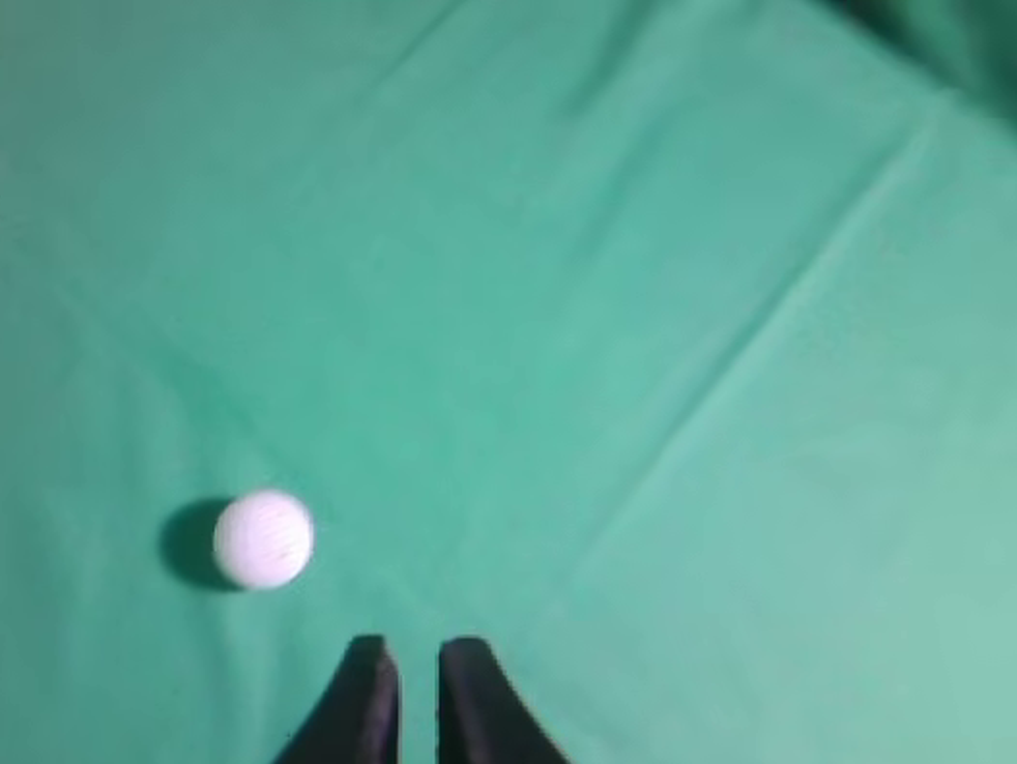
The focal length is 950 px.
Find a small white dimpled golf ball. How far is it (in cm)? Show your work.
Pixel: (265, 530)
Endpoints: (263, 490), (263, 588)
Apparent size = 588 - 490 = 98 px
True size ≈ 4.1 cm
Depth = focal length · true size / apparent size = 950 · 4.1 / 98 = 39.7 cm
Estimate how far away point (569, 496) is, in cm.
43.4
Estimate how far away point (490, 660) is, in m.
0.10
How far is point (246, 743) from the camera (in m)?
0.40
